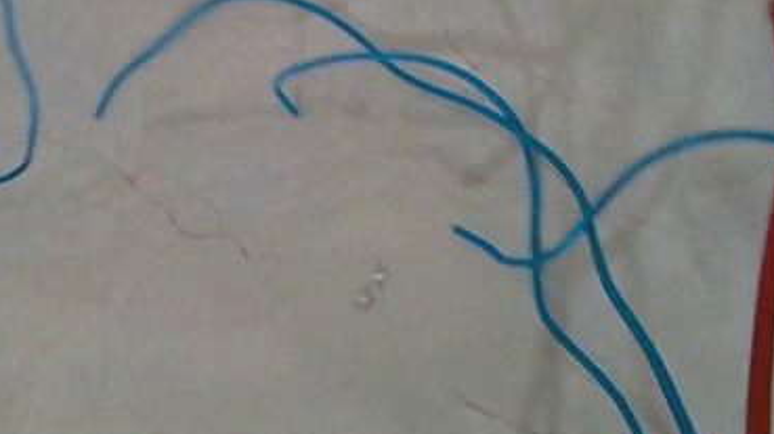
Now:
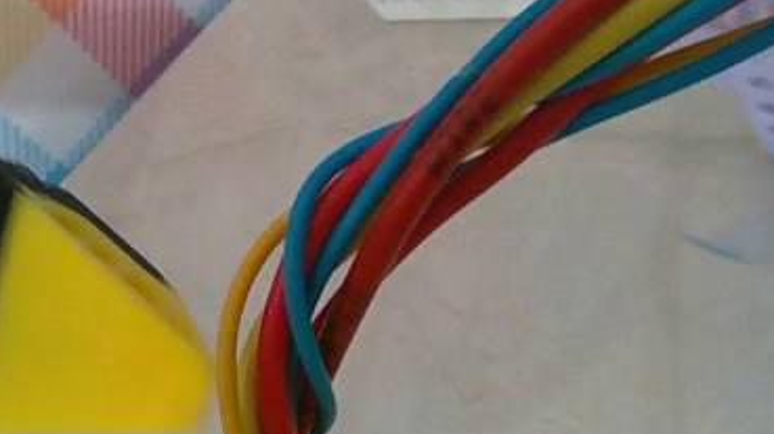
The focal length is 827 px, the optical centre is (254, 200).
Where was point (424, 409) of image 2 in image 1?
[188, 13]
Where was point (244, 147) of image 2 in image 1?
out of view
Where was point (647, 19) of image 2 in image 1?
moved
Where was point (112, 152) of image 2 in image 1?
out of view
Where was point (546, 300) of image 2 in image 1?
out of view
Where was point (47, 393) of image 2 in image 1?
out of view
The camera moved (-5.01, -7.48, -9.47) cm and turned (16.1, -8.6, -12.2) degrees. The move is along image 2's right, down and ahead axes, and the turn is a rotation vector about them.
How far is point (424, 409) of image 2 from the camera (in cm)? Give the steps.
Match in image 1: (188, 13)
Lens distortion: small
Corrected for the turn = (188, 13) rotated by (-16.1, 8.6, 12.2) degrees = (328, 251)
Parallax in y = 251 − 409 = -158 px
Pixels from centre = 251 − 200 = 51 px
Depth = (focal length × move down − pixels from centre × move ahead) / parallax = (827 × (-7.48) − 51 × (-9.47)) / (-158) = (-6185.96 − (-482.97)) / (-158) = -5702.99 / (-158) = 36.1 cm
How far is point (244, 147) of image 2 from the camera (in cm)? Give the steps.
Match in image 1: out of view, so can't triangulate
Depth ≈ 55.6 cm
